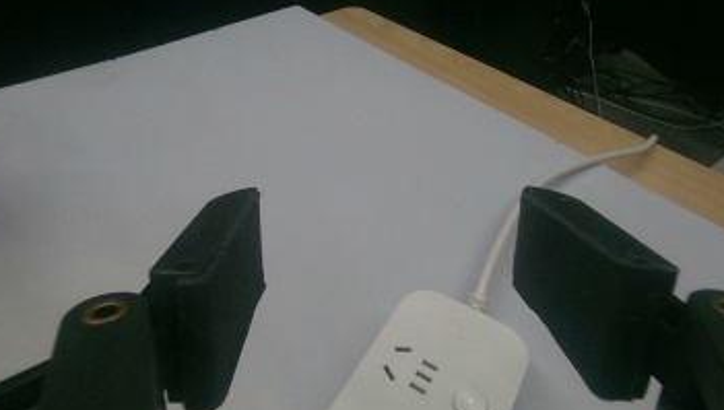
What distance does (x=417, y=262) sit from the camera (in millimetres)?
292

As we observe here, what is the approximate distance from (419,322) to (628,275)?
163 mm

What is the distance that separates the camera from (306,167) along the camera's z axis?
0.355 metres

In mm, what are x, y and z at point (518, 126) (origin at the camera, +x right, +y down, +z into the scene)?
(141, -71, 408)

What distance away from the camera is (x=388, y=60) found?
494mm

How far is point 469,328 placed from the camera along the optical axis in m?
0.224

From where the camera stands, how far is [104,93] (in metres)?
0.422

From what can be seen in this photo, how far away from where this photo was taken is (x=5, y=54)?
1.428 ft

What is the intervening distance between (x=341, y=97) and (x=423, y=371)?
293 millimetres

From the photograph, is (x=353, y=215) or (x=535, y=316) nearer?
(x=535, y=316)

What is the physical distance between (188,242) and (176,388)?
0.075 feet

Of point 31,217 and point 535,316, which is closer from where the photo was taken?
point 535,316

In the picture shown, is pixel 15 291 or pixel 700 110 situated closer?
pixel 15 291

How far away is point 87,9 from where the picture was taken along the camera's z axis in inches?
18.20

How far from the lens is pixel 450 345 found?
21.7 cm

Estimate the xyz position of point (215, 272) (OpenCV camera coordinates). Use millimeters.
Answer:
(-22, 10, 67)

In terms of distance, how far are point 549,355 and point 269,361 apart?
0.152 m

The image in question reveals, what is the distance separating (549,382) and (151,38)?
1.752 ft

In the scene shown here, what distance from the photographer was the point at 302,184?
34.2cm

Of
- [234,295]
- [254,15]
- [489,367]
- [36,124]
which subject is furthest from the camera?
[254,15]

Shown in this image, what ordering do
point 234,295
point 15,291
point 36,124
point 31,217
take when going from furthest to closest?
1. point 36,124
2. point 31,217
3. point 15,291
4. point 234,295

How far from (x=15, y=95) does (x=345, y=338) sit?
0.405 metres

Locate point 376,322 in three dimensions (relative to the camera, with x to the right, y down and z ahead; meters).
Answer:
(0.008, 0.067, 0.260)
